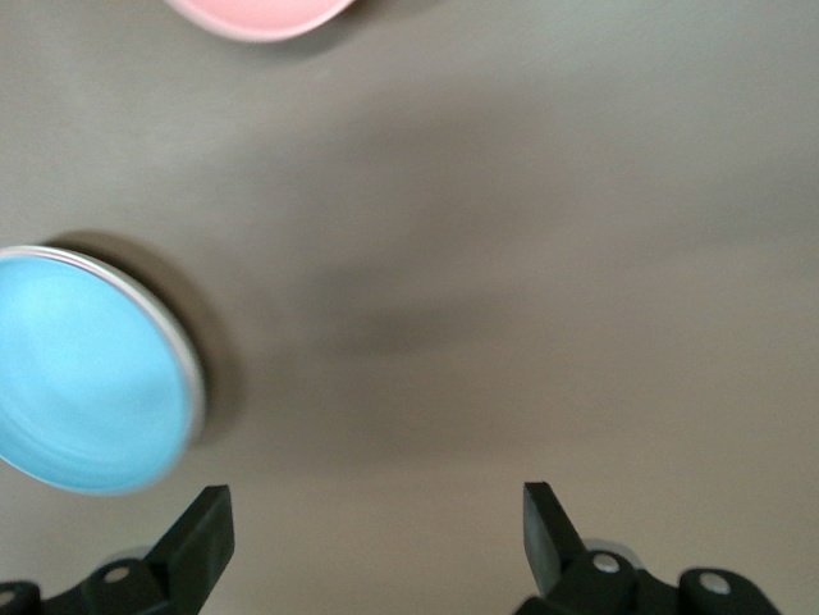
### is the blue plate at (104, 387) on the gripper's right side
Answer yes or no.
no

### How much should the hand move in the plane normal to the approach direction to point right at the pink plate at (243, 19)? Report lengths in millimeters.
left 76 mm; up 198 mm

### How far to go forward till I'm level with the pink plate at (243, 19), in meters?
~0.115 m

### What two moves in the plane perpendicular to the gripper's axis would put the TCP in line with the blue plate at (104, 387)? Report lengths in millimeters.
left 230 mm; down 28 mm

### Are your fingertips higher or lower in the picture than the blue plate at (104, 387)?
lower

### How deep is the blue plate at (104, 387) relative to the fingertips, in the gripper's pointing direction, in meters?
~0.224 m

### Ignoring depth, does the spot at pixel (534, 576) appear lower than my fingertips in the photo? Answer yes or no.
yes

